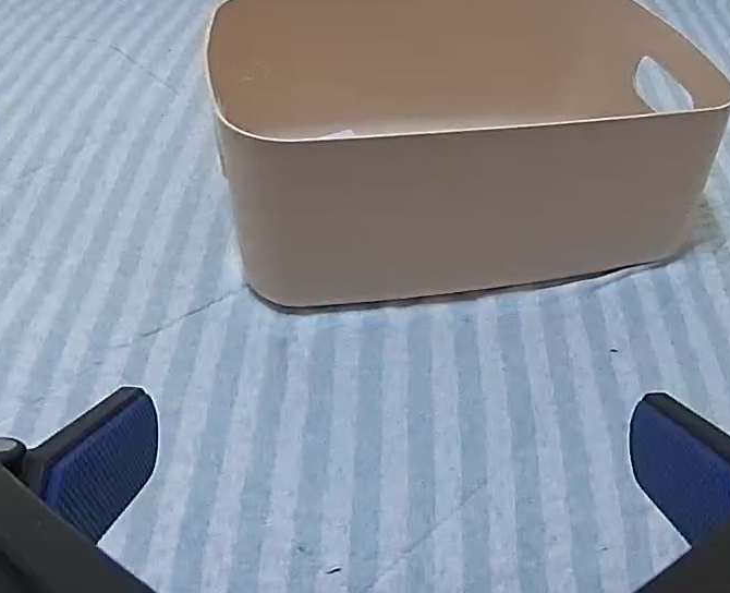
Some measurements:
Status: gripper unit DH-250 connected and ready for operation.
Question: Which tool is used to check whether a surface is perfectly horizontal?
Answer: A spirit level

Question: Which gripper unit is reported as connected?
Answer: The connected gripper unit is DH-250.

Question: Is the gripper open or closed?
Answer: The gripper is open.

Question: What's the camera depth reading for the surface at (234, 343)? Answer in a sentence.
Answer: The camera is separated from the surface at (234, 343) by 42.9 centimeters.

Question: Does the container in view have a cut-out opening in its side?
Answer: Yes, there is a cut-out opening in its side.

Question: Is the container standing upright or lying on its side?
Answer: Standing upright

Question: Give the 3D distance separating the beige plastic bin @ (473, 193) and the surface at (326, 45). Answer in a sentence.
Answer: A string stretched from the beige plastic bin @ (473, 193) to the surface at (326, 45) would measure 20.1 centimeters.

